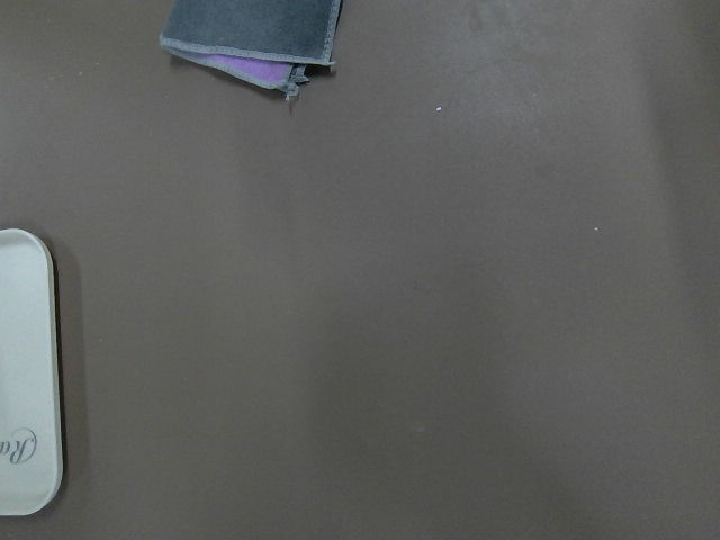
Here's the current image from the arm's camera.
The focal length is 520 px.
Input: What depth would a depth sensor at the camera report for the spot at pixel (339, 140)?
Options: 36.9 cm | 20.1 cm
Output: 36.9 cm
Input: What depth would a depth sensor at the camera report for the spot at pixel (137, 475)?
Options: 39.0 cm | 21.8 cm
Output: 39.0 cm
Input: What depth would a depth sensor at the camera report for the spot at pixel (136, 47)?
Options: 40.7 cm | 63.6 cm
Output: 40.7 cm
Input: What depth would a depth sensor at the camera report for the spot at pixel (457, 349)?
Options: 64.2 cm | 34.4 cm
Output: 34.4 cm
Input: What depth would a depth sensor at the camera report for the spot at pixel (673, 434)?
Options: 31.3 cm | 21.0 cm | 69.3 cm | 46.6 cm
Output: 31.3 cm
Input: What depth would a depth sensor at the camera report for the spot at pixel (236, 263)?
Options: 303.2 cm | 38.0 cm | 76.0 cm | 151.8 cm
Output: 38.0 cm
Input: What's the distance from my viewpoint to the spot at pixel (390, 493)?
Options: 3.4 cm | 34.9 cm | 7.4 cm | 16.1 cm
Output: 34.9 cm
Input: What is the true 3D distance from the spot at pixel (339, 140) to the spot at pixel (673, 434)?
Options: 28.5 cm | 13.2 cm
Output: 28.5 cm
